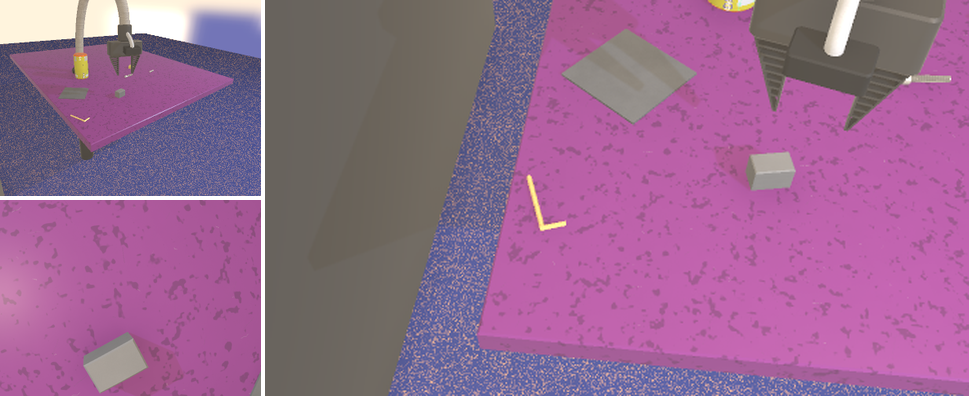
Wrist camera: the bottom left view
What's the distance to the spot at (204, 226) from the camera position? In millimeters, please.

Roughly 205 millimeters.

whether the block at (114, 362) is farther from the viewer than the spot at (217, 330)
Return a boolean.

False

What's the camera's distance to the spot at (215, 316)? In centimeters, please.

Its depth is about 21.0 centimeters.

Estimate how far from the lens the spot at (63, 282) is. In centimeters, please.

18.8 centimeters.

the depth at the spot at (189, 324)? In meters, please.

I'd say 0.206 meters.

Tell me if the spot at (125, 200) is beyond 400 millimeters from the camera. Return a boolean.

False

